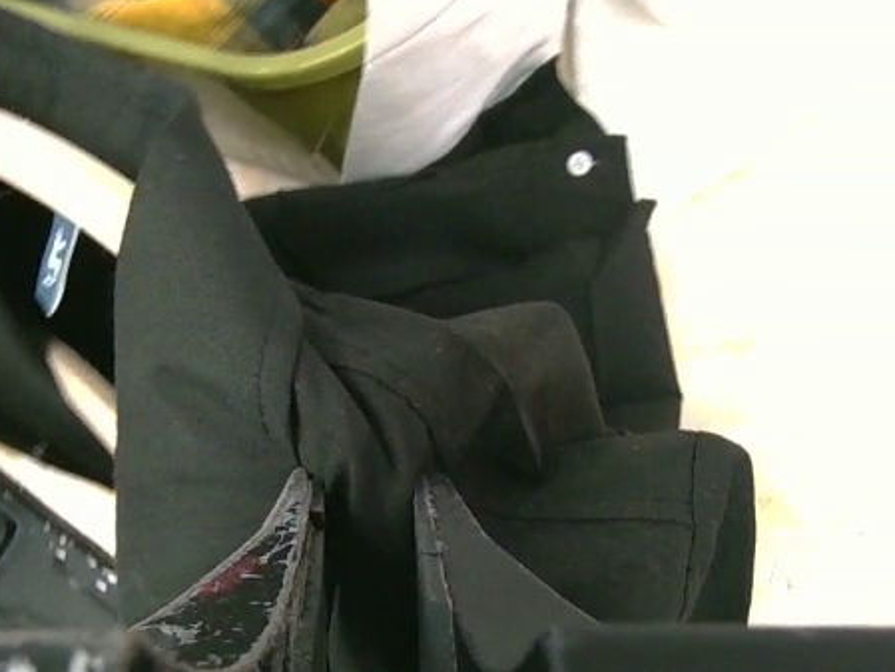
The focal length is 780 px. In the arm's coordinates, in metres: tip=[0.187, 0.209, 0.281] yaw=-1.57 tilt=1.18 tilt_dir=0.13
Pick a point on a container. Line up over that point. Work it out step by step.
Container: at (305, 88)
Where the gripper would land: (384, 489)
Error right in the image ≈ -0.075 m
Error up in the image ≈ 0.190 m
Image right, in the arm's axes = (cos(yaw), sin(yaw)) = (cos(-1.57), sin(-1.57)) = (0.001, -1.000)
Image up, in the arm's axes = (-sin(yaw), cos(yaw)) = (1.000, 0.001)
Move = error right × image right + error up × image up = -0.075 × (0.001, -1.000) + 0.190 × (1.000, 0.001) = (0.190, 0.075) m
Target = tip + move = (0.187, 0.209) + (0.190, 0.075) = (0.377, 0.284) m
Length of the move = √(0.190² + 0.075²) = 0.204 m
Lined up before the move (within 0.02 m)? 0.204 ≥ 0.02, so no
